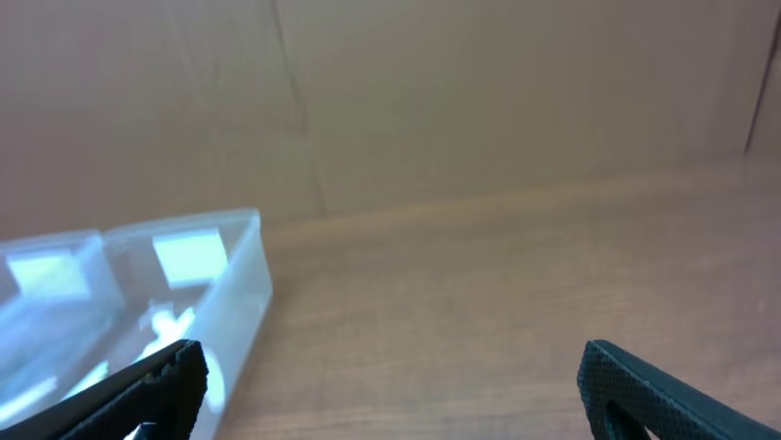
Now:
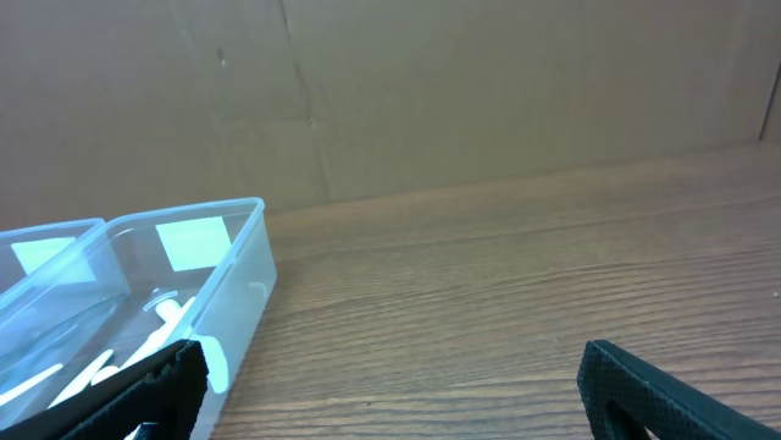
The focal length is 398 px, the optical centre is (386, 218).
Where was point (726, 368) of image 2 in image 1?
[715, 378]
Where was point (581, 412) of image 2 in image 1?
[575, 425]
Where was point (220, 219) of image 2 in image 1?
[216, 230]
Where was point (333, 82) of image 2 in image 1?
[329, 96]
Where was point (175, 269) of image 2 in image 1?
[170, 282]
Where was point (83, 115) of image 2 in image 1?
[80, 129]
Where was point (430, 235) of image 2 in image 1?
[425, 247]
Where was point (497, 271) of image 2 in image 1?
[491, 283]
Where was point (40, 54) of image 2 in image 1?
[39, 69]
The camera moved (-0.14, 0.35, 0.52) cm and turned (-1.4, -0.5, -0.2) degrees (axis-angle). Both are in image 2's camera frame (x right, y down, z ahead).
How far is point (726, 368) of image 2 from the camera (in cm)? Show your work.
In image 1: (715, 378)
Lens distortion: small
With the camera's turn undone = (715, 378) rotated by (1.4, 0.5, 0.2) degrees = (717, 369)
Disparity in x = 717 - 726 = -9 px, too small to triangulate
Estimated depth: about 27.6 cm
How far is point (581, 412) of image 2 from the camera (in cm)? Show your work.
In image 1: (575, 425)
Lens distortion: small
With the camera's turn undone = (575, 425) rotated by (1.4, 0.5, 0.2) degrees = (576, 414)
Disparity in x = 576 - 581 = -5 px, too small to triangulate
Estimated depth: about 26.5 cm
